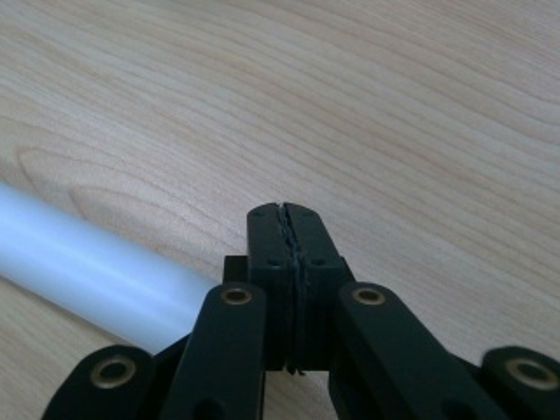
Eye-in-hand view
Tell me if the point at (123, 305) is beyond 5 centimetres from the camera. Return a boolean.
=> true
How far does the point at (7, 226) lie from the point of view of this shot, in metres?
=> The camera is 0.111 metres from the point at (7, 226).
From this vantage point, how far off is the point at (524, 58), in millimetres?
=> 162 millimetres from the camera.
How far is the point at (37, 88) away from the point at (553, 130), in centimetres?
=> About 20.0 centimetres apart.
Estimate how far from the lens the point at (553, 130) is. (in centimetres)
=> That's 15.0 centimetres.
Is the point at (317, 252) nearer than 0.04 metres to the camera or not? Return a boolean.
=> false
